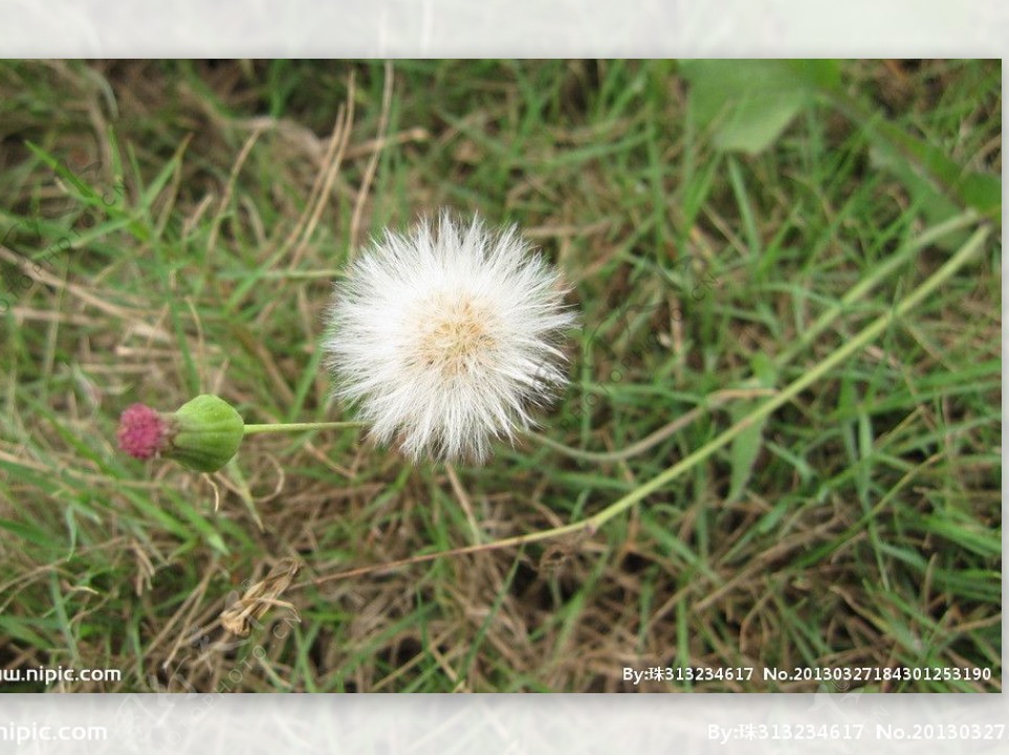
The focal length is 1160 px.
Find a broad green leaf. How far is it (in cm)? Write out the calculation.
Pixel: (752, 96)
Endpoints: (689, 109), (839, 80)
Size in the image = sqrt((839 - 689)^2 + (109 - 80)^2) = 153 px
Physical size: about 1.9 cm
Distance = focal length * physical size / size in the image = 1160 * 1.9 / 153 = 14.4 cm
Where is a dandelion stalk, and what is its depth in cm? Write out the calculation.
Pixel: (726, 436)
Endpoints: (314, 581), (988, 235)
Size in the image = sqrt((988 - 314)^2 + (581 - 235)^2) = 758 px
Physical size: about 9.4 cm
Distance = focal length * physical size / size in the image = 1160 * 9.4 / 758 = 14.4 cm
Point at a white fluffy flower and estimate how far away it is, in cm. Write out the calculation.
Pixel: (447, 336)
Endpoints: (356, 404), (548, 264)
Size in the image = sqrt((548 - 356)^2 + (404 - 264)^2) = 238 px
Physical size: about 2.6 cm
Distance = focal length * physical size / size in the image = 1160 * 2.6 / 238 = 12.7 cm
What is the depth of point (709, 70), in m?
0.144
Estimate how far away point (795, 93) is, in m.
0.146
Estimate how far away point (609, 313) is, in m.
0.149
